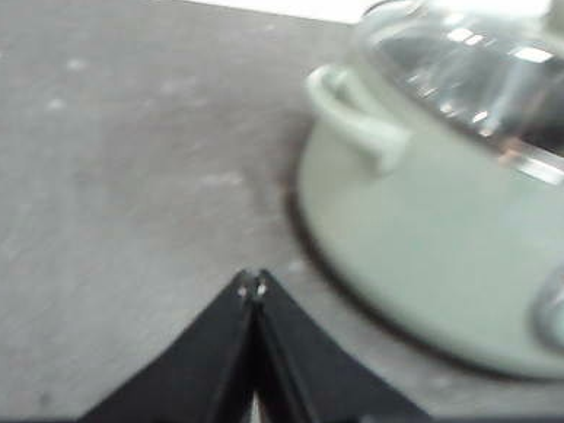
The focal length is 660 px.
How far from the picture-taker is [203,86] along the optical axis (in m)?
0.586

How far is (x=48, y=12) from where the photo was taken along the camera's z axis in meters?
0.620

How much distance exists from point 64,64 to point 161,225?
217mm

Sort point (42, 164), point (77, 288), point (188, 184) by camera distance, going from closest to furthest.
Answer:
point (77, 288), point (42, 164), point (188, 184)

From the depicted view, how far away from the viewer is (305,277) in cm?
41.8

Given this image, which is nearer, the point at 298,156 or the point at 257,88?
the point at 298,156

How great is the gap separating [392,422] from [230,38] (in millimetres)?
664

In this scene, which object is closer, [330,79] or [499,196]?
[499,196]

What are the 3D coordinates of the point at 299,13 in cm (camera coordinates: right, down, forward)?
(2.2, -25.0, 82.1)

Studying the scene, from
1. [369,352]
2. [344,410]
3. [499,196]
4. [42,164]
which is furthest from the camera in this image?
[42,164]

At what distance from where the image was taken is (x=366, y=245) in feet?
1.227

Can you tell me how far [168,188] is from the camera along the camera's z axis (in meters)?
0.452

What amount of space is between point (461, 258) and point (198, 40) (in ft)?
1.367

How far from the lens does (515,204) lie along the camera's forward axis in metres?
0.318

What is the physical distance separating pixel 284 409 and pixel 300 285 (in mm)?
319

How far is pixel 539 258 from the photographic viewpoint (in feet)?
1.071

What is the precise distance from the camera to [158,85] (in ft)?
1.858

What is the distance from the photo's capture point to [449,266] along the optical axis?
34.7 centimetres

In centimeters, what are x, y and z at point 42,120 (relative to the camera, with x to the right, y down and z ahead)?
(-17.5, -6.6, 47.4)

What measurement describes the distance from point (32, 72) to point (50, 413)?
31.9 cm

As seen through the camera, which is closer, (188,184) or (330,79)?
(330,79)

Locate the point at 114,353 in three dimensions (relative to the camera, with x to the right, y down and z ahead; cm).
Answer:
(-8.3, 7.0, 33.2)

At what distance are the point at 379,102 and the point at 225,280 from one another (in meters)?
0.138
